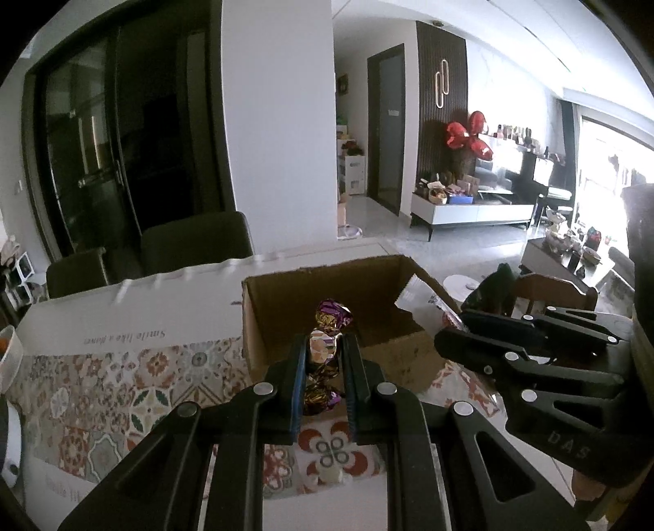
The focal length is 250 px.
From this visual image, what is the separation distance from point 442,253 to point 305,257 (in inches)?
74.21

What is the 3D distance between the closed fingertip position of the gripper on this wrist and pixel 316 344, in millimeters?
15

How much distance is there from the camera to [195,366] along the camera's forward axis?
37.1 centimetres

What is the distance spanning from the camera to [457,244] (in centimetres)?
227.3

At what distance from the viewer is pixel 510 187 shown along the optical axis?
2596 millimetres

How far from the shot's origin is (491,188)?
97.95 inches

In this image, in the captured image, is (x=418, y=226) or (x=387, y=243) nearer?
(x=387, y=243)

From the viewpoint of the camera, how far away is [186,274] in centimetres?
60.7

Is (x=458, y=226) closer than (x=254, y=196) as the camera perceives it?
No

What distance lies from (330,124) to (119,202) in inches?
53.59

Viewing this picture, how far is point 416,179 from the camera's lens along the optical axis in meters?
2.330

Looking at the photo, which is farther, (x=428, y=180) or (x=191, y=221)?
(x=428, y=180)

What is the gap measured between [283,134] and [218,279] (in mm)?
951

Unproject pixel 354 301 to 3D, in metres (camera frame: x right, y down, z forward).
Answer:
(0.046, 0.035, 0.376)

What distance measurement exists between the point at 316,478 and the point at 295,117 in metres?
1.409

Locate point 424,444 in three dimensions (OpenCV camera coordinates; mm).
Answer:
(27, 45, 54)

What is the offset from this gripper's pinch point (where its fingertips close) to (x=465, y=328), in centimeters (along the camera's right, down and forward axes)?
(8.5, -0.4, 0.2)

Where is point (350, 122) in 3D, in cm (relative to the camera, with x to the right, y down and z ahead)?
(41.1, -247.1, 343.8)

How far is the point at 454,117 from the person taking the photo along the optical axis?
77.25 inches

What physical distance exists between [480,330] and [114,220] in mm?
1842

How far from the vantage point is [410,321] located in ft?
1.206

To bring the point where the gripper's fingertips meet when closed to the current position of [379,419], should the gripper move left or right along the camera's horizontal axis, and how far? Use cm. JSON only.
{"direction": "right", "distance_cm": 1.8}

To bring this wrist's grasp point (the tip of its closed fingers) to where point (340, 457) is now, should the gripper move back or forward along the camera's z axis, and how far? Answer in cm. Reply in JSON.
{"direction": "forward", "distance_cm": 12.5}

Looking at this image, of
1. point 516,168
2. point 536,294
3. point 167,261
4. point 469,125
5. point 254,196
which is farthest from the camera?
point 516,168

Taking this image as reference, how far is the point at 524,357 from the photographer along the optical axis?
0.087m

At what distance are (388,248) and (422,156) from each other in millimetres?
2057

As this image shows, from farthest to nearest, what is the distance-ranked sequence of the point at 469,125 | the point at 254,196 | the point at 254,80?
the point at 469,125
the point at 254,196
the point at 254,80
